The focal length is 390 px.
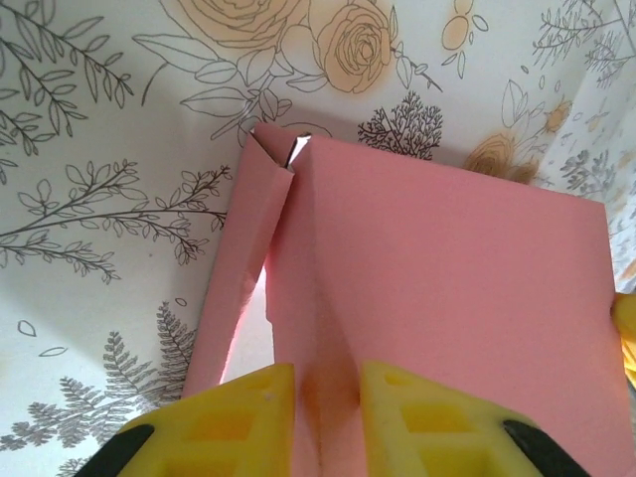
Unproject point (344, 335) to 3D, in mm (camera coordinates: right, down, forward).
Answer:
(6, 25, 99)

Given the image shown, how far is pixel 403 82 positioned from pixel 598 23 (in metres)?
0.120

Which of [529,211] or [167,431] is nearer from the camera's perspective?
[167,431]

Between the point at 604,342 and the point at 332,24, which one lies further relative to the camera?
the point at 604,342

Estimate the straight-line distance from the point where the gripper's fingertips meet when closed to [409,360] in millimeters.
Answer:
30

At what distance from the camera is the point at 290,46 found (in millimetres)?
107

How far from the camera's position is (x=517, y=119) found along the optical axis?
186 mm

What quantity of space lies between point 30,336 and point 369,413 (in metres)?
0.101

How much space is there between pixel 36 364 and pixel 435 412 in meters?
0.117

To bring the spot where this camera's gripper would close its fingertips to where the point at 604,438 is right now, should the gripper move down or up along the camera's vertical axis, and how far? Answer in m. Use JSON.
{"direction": "down", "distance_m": 0.056}

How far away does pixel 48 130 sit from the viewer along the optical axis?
3.42 inches

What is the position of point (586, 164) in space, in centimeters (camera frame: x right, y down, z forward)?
(17.9, -5.0, 25.8)

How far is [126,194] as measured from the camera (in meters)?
0.104

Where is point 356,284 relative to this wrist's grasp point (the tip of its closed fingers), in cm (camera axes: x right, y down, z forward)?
(0.8, -2.2, 1.1)

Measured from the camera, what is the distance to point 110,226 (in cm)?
10.6

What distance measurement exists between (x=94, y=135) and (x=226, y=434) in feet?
0.244

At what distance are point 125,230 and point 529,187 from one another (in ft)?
0.512

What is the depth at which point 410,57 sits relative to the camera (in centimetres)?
13.1

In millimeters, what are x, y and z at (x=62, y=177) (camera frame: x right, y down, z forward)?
(-63, -15, 93)

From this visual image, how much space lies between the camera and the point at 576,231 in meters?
0.181

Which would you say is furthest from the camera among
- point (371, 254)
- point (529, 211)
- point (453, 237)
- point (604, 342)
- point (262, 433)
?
point (604, 342)

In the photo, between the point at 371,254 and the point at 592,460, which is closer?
the point at 371,254

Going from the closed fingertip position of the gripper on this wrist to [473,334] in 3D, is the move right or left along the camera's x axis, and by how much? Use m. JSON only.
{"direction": "right", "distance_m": 0.050}

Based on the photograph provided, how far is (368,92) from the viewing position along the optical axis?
0.425ft

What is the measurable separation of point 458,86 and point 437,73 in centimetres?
1.5

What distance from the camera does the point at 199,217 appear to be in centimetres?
12.0

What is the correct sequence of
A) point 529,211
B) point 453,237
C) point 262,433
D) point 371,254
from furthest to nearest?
point 529,211 > point 453,237 > point 371,254 > point 262,433
